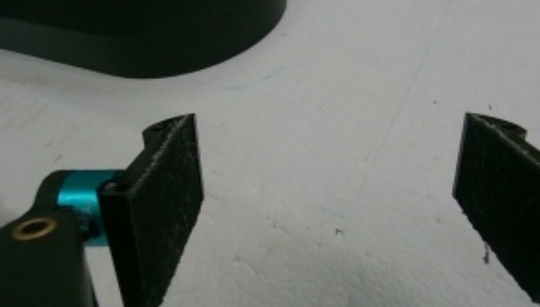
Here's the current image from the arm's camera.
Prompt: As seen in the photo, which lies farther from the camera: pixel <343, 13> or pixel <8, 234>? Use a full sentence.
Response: Of pixel <343, 13> and pixel <8, 234>, the more remote from the camera is pixel <343, 13>.

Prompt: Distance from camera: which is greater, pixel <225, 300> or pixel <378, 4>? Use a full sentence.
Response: As for pixel <225, 300> and pixel <378, 4>, the farther away is pixel <378, 4>.

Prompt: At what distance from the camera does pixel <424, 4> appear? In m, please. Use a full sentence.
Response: The camera is separated from pixel <424, 4> by 0.26 meters.

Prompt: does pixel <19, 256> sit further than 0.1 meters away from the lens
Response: no

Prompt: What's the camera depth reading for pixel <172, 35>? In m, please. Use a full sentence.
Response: Pixel <172, 35> sits 0.22 meters from the camera.

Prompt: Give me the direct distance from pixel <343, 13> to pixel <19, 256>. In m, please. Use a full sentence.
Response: The segment joining pixel <343, 13> and pixel <19, 256> has a length of 0.24 meters.

